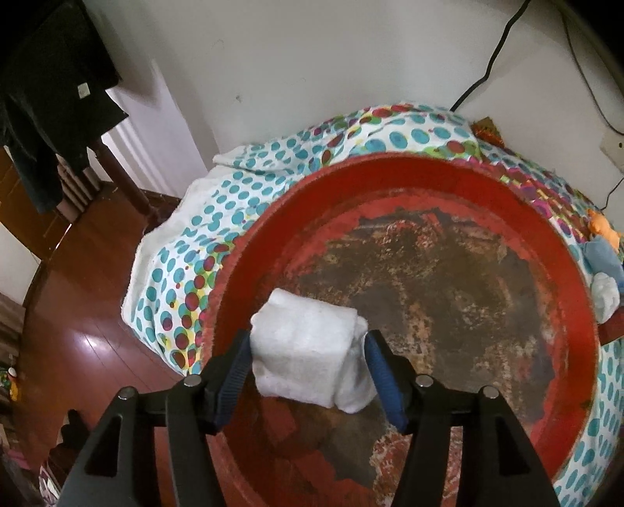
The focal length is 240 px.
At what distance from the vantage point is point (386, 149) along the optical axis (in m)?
0.230

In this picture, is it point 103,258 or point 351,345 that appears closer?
point 351,345

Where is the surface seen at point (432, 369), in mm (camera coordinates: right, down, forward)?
(85, 69, 137)

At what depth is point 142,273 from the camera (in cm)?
36.7

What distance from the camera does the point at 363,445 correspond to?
11.9 centimetres

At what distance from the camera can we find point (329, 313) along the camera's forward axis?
0.391ft

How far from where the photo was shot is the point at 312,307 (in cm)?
12.3

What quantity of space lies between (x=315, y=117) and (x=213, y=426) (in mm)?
504

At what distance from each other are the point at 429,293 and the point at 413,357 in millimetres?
51

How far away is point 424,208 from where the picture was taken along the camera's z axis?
0.203 meters

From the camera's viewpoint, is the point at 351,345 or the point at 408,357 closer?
the point at 351,345

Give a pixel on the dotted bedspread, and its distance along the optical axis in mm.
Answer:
(187, 253), 339 mm

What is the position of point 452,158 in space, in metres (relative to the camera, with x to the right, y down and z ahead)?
(0.171, -0.131, 0.223)

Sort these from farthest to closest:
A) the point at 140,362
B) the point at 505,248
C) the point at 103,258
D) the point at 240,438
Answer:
the point at 103,258
the point at 140,362
the point at 505,248
the point at 240,438

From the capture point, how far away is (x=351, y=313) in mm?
119

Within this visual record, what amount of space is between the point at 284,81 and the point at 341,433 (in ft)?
1.741

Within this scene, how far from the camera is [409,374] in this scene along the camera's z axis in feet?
0.255

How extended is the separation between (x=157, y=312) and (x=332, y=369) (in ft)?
1.051

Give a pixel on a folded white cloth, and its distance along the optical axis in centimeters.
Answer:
(308,350), 10.8 centimeters

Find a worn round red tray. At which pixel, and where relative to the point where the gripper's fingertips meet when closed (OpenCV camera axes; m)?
(428, 176), offset (0.119, -0.126, 0.070)
